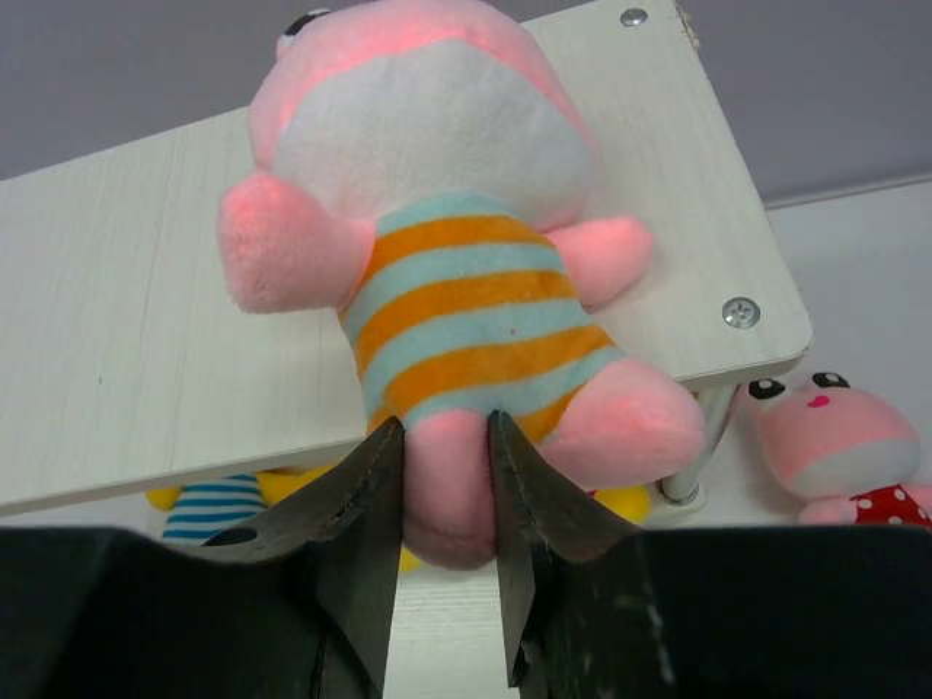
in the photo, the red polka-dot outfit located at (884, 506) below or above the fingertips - Below
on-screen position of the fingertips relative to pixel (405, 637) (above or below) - Above
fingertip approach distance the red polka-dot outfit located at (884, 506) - 90 mm
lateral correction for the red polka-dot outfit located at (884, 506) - Right
